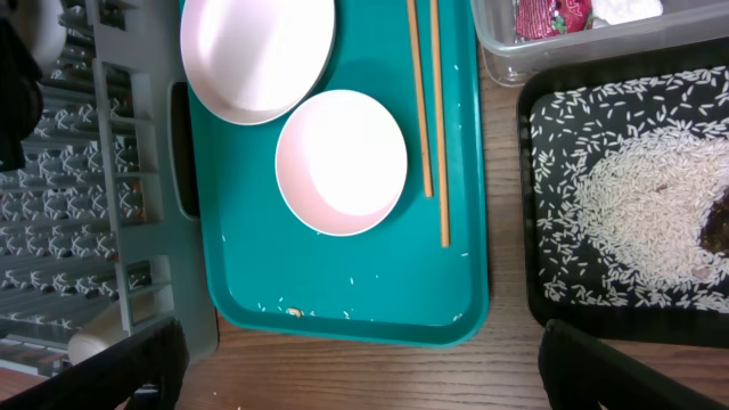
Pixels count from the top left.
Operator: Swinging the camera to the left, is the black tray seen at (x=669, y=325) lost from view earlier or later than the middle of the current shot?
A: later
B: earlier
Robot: B
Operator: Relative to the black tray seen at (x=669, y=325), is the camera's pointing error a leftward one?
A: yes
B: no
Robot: A
